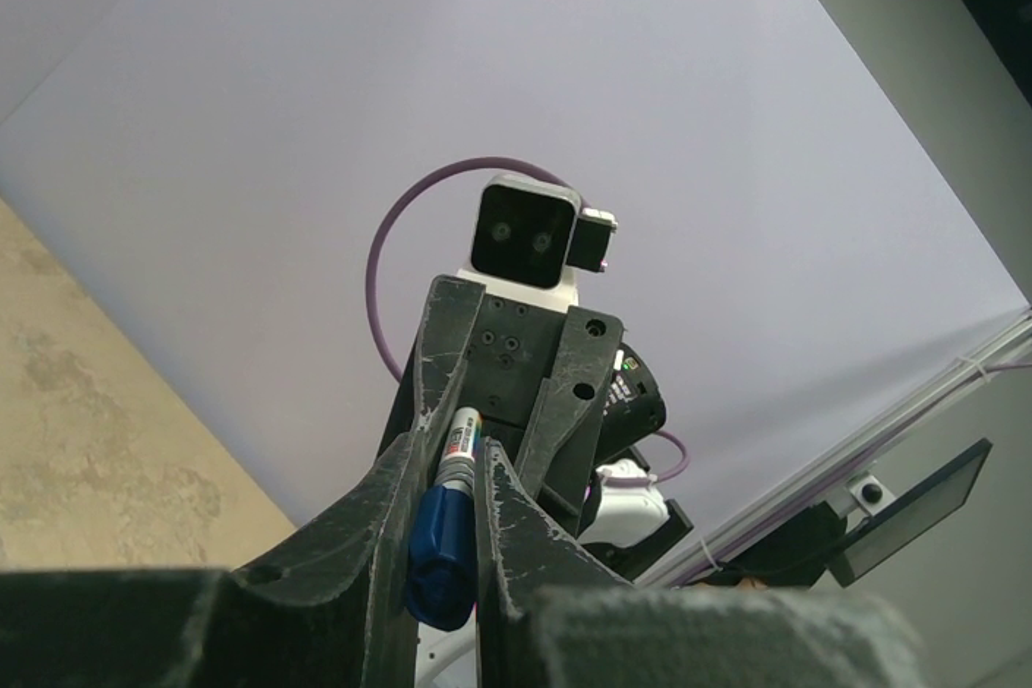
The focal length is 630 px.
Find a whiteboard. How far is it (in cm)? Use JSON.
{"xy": [208, 154], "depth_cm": 81.5}
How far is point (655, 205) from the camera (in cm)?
78.1
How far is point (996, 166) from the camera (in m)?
2.225
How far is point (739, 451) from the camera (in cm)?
82.5
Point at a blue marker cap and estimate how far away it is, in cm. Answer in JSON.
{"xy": [441, 581], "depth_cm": 10.9}
